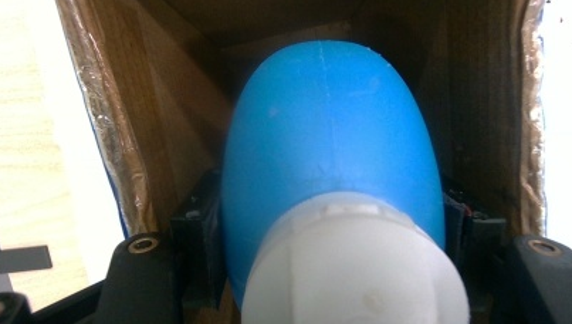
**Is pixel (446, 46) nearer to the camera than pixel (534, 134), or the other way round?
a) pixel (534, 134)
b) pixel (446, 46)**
a

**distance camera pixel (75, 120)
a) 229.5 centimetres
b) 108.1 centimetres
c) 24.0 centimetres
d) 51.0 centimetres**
c

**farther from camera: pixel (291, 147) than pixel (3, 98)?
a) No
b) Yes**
a

